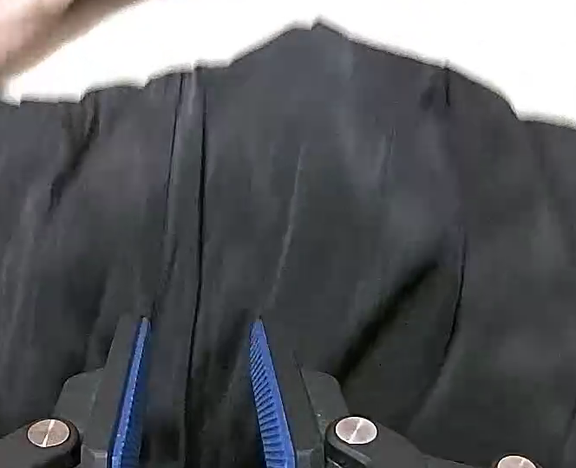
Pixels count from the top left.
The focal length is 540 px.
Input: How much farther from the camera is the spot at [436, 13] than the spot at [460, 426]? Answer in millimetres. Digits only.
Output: 235
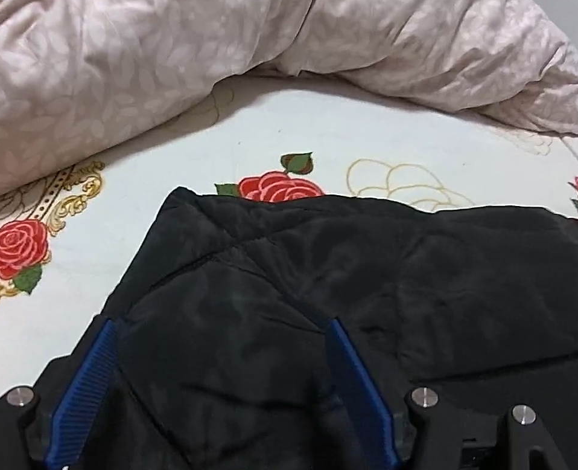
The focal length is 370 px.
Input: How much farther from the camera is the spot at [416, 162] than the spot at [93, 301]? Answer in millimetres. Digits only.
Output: 185
